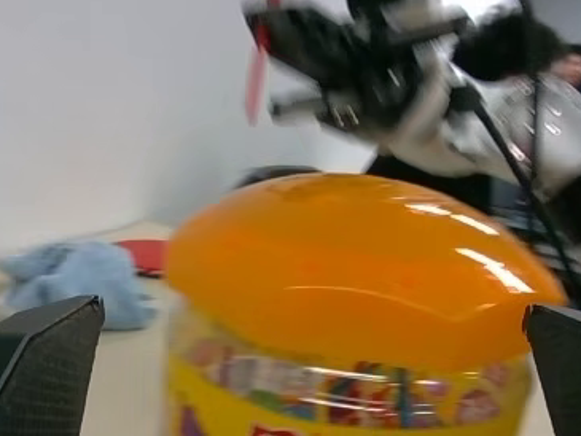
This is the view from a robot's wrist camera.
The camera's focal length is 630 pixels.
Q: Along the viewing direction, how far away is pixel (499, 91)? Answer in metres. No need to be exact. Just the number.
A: 0.37
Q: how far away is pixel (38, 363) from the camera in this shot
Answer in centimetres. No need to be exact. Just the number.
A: 7
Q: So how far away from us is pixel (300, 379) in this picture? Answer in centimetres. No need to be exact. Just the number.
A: 16
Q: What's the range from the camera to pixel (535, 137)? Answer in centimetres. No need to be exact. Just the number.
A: 36
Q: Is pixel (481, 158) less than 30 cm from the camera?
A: no
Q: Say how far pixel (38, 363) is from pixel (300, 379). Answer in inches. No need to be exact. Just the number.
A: 4
